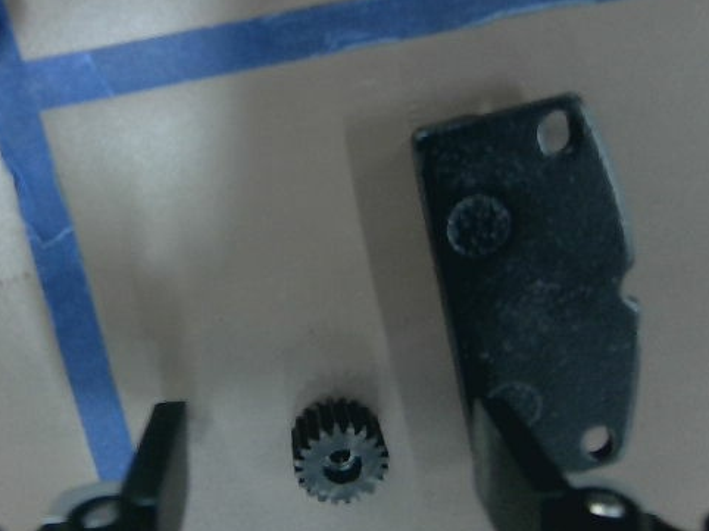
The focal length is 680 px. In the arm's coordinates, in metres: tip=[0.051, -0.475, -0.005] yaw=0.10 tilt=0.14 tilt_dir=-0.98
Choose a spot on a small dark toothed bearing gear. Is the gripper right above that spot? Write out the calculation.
Small dark toothed bearing gear: pixel (339, 449)
Going straight down, the gripper lands at: (328, 431)
Offset right in the picture ≈ 0.001 m
Offset up in the picture ≈ 0.000 m
Picture right, in the arm's axes = (cos(yaw), sin(yaw)) = (cos(0.10), sin(0.10)) = (0.995, 0.100)
Picture up, in the arm's axes = (-sin(yaw), cos(yaw)) = (-0.100, 0.995)
Move = offset right · picture right + offset up · picture up = 0.001 · (0.995, 0.100) + 0.000 · (-0.100, 0.995) = (0.001, 0.000) m
Target = tip + move = (0.051, -0.475) + (0.001, 0.000) = (0.052, -0.475) m
Distance to move = √(0.001² + 0.000²) = 0.001 m
Lined up (within 0.02 m)? 0.001 < 0.02, so yes
